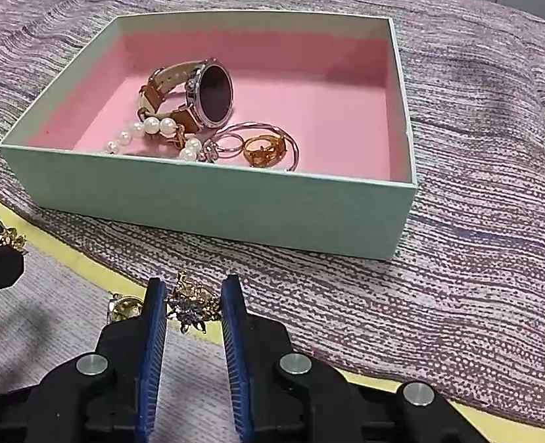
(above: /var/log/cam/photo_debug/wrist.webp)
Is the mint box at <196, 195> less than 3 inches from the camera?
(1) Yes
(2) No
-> (2)
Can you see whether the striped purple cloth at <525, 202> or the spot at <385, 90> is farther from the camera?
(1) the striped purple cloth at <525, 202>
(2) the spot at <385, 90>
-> (2)
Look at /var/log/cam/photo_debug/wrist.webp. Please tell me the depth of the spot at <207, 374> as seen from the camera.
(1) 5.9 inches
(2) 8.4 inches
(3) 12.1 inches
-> (1)
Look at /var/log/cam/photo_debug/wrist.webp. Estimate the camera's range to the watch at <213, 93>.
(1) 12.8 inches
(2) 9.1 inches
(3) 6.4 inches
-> (2)
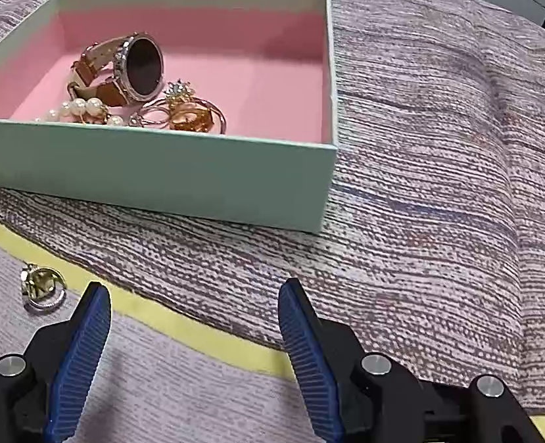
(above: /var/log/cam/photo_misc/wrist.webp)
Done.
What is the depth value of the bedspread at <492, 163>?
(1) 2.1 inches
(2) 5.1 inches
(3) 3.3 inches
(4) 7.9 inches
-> (4)
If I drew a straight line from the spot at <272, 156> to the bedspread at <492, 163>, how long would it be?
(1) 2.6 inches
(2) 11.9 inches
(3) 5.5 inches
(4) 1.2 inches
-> (3)
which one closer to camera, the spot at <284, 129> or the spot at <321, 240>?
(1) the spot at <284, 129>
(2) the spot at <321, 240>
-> (2)
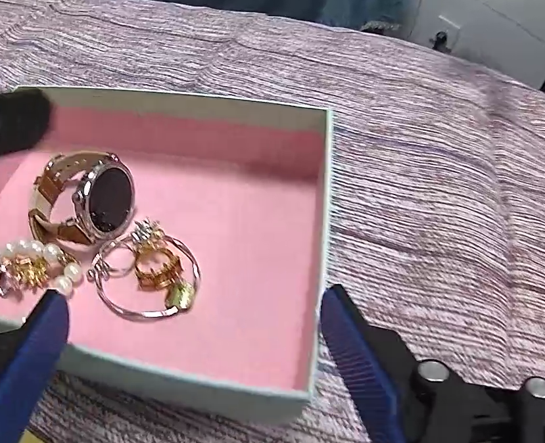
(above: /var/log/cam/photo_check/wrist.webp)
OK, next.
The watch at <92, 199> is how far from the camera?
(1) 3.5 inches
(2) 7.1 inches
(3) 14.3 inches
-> (2)
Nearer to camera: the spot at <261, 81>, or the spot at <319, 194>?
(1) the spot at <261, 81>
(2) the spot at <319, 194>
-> (2)
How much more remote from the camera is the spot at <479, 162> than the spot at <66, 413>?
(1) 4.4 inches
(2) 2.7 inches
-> (1)
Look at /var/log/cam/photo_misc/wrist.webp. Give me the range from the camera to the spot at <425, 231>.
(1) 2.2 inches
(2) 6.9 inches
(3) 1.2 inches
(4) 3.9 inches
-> (2)
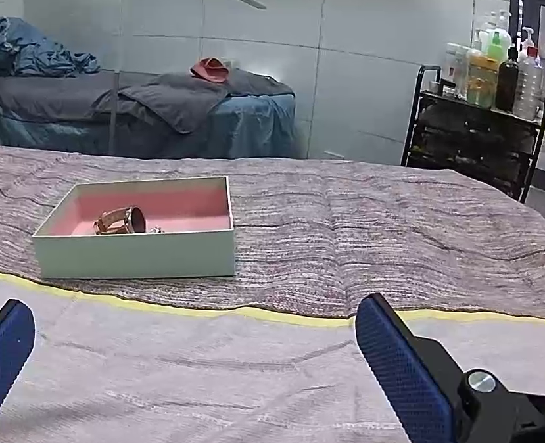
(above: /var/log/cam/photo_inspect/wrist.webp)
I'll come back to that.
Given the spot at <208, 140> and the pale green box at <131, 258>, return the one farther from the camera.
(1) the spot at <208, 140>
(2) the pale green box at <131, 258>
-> (1)
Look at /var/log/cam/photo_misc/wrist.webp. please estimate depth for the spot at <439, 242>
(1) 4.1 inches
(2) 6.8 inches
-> (2)
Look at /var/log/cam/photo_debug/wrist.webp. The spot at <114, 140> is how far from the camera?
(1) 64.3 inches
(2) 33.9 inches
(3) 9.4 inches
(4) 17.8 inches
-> (3)
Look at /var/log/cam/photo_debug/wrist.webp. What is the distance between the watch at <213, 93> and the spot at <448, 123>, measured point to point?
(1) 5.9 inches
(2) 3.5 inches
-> (1)
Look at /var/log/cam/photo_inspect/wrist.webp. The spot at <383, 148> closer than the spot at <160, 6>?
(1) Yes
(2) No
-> (1)
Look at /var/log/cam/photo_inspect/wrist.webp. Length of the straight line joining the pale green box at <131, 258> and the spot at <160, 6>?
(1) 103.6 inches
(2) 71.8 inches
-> (2)
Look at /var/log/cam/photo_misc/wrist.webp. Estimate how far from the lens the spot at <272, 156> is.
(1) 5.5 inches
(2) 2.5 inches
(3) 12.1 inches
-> (1)
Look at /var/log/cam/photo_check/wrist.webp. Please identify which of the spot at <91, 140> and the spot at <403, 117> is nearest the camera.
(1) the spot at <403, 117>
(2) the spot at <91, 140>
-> (2)
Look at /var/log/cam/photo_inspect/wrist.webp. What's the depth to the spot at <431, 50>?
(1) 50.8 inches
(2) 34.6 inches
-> (1)
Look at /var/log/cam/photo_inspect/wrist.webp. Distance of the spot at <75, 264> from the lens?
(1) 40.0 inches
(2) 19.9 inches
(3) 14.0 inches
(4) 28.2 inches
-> (3)
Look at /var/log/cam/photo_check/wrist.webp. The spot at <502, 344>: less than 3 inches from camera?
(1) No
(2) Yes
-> (1)
